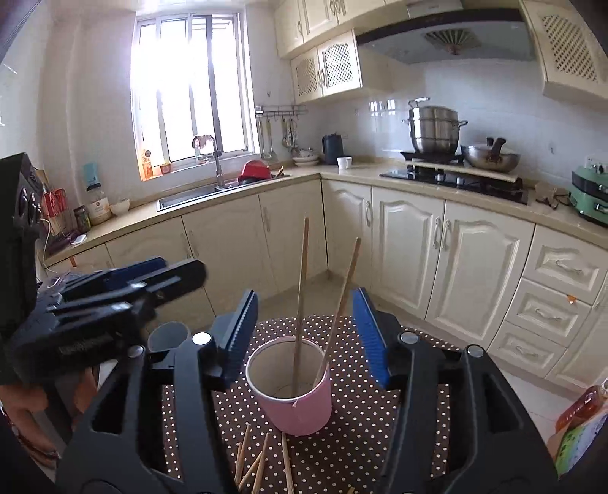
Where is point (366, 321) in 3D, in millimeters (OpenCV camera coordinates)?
(26, 38, 95)

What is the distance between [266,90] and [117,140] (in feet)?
3.935

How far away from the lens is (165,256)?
100.6 cm

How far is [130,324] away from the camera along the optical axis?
0.068 m

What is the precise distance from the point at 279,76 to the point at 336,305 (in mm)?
1826

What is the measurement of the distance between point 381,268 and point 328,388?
1.156 meters

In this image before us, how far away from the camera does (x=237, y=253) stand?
1.244 m

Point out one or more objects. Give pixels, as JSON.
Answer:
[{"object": "colourful packet", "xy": [578, 429]}]

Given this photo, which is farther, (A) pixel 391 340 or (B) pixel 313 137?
(B) pixel 313 137

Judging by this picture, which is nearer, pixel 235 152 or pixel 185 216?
pixel 185 216

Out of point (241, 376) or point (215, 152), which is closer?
point (241, 376)

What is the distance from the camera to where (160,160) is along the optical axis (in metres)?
1.399

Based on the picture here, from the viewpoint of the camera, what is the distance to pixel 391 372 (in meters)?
0.063

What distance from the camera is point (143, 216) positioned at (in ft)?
3.226

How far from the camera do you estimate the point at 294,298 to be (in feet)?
4.985

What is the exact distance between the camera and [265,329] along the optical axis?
1.273ft

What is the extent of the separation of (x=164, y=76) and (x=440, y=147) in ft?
6.157

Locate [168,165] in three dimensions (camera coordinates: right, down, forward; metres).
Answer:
(-0.962, -0.482, 1.394)
